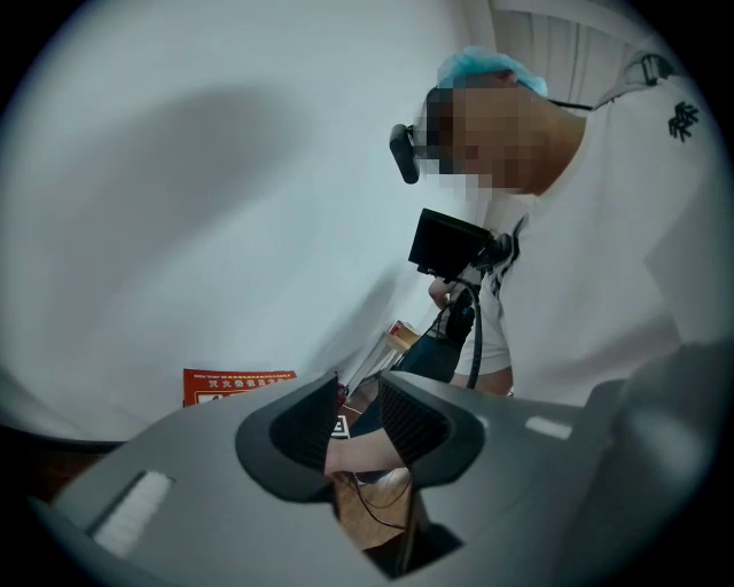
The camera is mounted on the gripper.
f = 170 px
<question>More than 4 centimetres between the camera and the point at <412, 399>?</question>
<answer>yes</answer>
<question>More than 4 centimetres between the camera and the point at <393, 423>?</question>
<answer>yes</answer>
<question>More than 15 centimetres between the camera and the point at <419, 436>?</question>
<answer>no</answer>
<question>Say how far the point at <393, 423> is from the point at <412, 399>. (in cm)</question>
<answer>3.7</answer>
